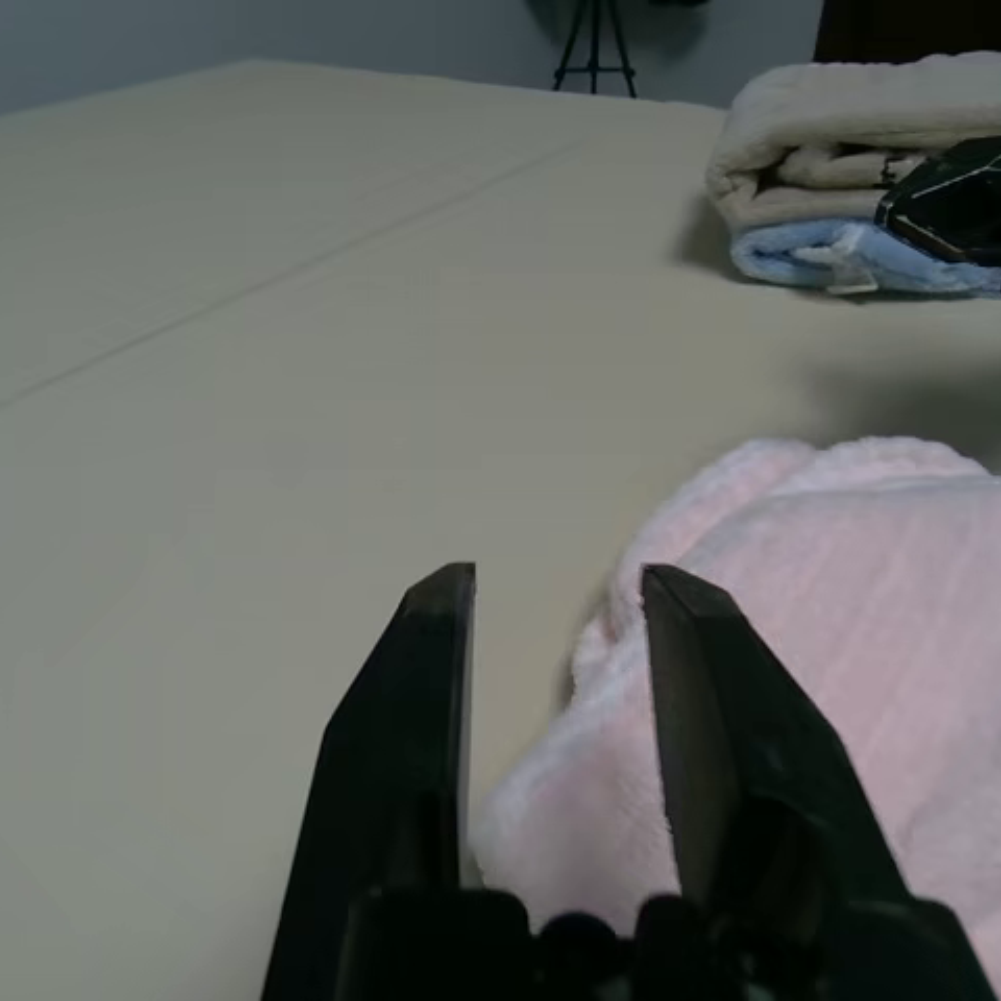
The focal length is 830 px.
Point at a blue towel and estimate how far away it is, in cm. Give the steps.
Location: (837, 255)
Edge pixels: (866, 293), (868, 222)
Apparent span = sqrt((868 - 866)**2 + (293 - 222)**2) = 71 px
Physical span ~ 3.4 cm
Depth = focal length * physical span / apparent span = 830 * 3.4 / 71 = 39.7 cm
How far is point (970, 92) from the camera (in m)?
0.385
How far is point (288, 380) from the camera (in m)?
0.364
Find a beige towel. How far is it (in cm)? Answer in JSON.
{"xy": [818, 140], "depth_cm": 39.2}
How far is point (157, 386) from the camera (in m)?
0.363
